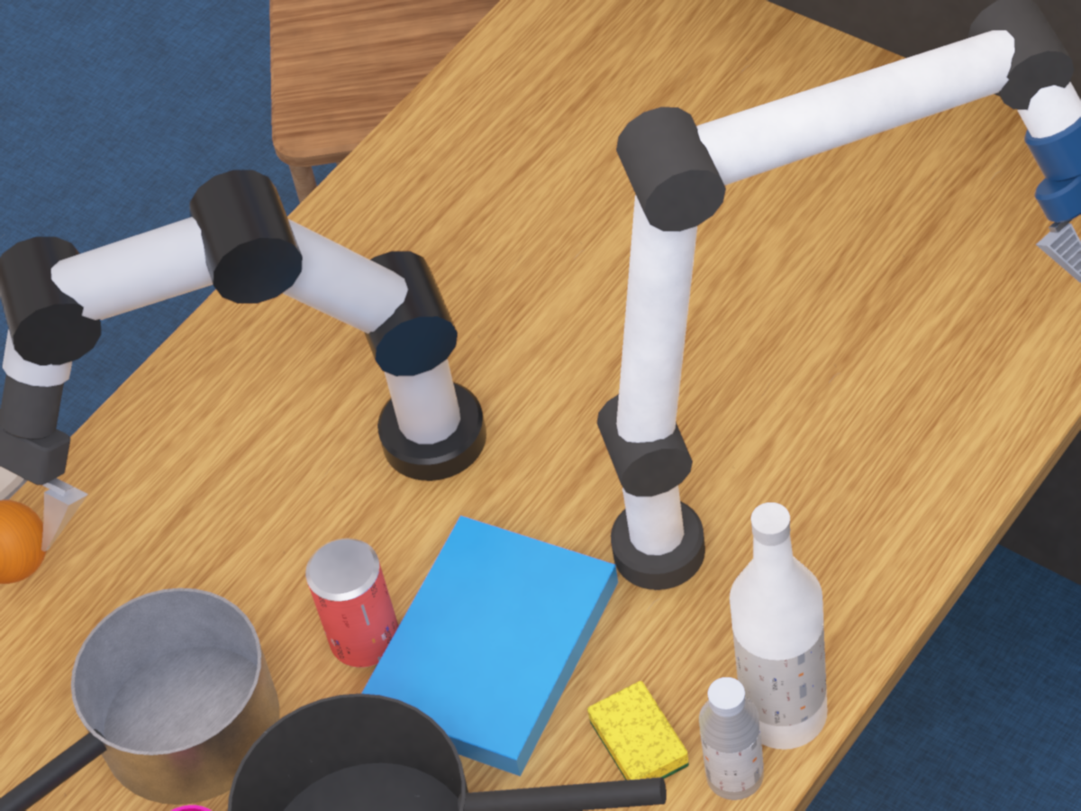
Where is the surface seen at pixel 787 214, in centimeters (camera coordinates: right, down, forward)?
(25.4, -19.6, 249.3)

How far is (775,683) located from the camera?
203.2 cm

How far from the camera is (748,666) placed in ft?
6.665

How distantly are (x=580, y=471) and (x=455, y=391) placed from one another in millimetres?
147

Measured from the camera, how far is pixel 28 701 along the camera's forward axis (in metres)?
2.240

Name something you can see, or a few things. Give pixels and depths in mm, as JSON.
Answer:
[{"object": "bottle", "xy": [731, 741], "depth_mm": 2017}, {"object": "box", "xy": [495, 639], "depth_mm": 2186}]

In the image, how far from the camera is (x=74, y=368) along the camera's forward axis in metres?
3.563

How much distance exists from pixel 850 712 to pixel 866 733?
93.3 centimetres

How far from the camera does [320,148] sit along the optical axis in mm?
3134

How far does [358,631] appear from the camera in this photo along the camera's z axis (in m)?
2.167

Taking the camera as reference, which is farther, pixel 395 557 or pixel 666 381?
pixel 395 557

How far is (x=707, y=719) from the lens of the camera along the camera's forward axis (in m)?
2.021

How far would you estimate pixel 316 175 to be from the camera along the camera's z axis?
374.3cm

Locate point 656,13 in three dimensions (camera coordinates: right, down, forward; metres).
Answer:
(0.129, -0.436, 2.695)

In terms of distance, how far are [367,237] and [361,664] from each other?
52.9 centimetres

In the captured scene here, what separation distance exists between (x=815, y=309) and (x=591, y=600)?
41.5 cm

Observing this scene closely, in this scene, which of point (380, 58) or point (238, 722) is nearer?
point (238, 722)

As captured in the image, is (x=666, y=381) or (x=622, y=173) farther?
(x=622, y=173)
